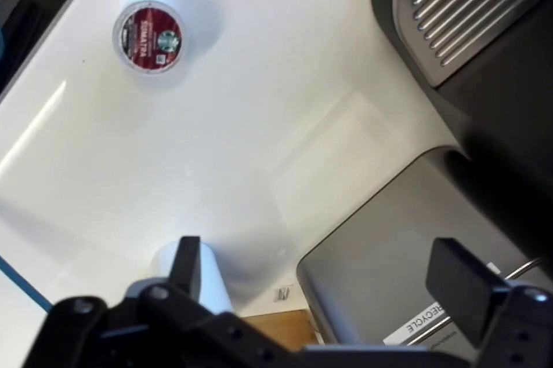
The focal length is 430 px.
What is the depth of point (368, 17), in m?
0.357
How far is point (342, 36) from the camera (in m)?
0.363
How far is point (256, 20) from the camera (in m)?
0.339
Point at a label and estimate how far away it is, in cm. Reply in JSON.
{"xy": [150, 47], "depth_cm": 29.4}
